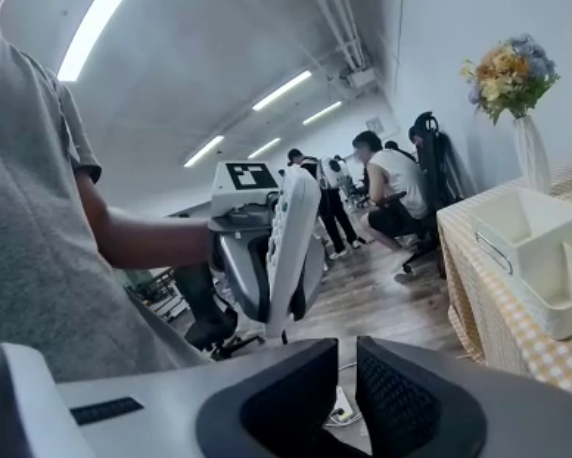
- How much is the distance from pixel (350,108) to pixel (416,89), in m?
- around 2.47 metres
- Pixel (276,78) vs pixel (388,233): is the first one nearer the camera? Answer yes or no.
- no
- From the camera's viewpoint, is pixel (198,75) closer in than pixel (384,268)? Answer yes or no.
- no
